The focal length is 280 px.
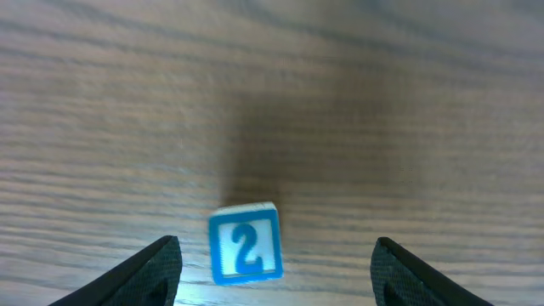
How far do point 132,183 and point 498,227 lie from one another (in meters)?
0.205

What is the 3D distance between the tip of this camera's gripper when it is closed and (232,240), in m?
0.027

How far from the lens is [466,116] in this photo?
16.1 cm

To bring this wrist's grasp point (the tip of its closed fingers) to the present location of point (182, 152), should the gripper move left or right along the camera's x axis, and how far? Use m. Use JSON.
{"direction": "left", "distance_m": 0.049}

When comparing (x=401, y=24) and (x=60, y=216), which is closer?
(x=60, y=216)

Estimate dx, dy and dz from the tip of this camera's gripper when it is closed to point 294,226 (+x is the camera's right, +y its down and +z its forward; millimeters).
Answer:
(12, 6, 54)

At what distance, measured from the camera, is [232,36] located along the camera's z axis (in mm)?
158

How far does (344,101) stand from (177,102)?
9.4 centimetres

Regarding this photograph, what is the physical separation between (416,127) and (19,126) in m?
0.219

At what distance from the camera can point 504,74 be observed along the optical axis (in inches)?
6.48

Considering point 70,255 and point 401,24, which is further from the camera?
point 401,24

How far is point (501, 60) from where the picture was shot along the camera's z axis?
165 mm

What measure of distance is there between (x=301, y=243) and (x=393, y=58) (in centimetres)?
11.9

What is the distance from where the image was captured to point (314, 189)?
0.498ft

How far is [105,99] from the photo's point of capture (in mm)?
150

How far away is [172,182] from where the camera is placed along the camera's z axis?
0.486 ft

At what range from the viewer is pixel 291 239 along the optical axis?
14.8 centimetres

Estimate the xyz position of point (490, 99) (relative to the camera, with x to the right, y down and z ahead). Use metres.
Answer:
(0.128, -0.032, 0.162)

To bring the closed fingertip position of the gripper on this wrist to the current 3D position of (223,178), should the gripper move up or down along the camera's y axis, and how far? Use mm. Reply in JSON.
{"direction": "up", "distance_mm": 20}

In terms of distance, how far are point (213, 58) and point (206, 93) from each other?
2.1cm

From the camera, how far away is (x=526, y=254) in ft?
0.507

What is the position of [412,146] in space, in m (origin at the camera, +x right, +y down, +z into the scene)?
(0.079, -0.004, 0.157)

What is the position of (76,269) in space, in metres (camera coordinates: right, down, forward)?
(-0.102, 0.060, 0.141)

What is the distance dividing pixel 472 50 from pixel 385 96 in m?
0.063
